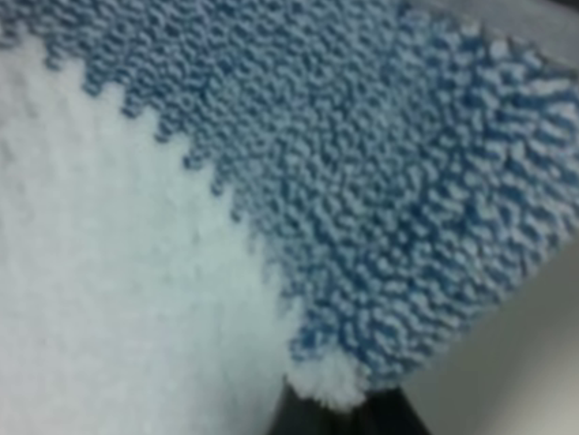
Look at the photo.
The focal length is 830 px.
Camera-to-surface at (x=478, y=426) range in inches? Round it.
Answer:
7 inches.
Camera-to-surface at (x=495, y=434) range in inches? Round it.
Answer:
7 inches.
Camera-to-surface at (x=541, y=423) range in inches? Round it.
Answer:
7 inches.
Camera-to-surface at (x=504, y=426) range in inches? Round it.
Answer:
7 inches.
